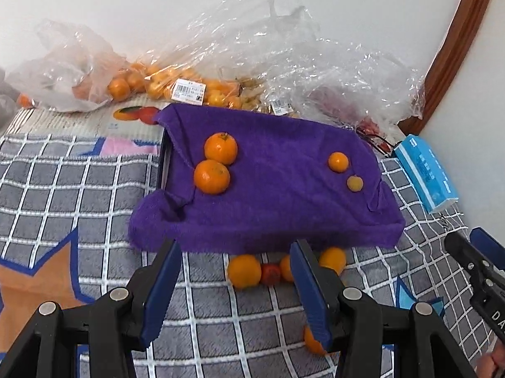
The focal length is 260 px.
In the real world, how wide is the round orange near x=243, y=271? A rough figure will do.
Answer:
approximately 3 cm
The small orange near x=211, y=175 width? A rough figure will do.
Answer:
approximately 4 cm
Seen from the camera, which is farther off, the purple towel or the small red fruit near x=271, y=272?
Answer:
the purple towel
